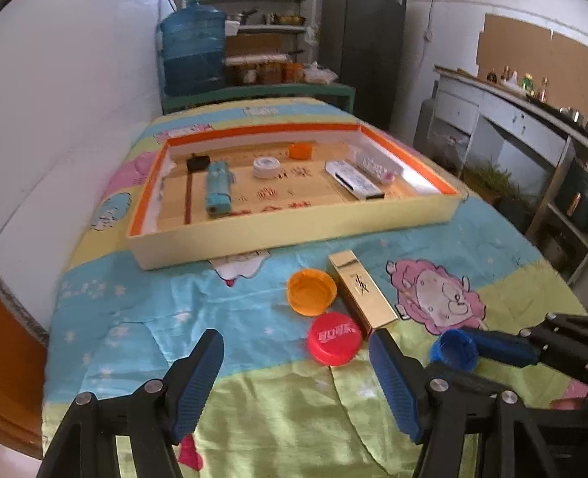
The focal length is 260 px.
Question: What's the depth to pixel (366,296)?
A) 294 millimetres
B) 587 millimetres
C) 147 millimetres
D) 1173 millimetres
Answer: C

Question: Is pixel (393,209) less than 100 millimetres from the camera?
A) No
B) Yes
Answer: A

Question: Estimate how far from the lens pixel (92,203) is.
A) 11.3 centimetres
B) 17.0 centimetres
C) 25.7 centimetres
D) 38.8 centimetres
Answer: C

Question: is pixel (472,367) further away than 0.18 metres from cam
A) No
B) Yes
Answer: A

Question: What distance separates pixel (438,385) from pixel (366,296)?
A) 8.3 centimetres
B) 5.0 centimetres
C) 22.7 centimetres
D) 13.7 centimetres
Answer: A

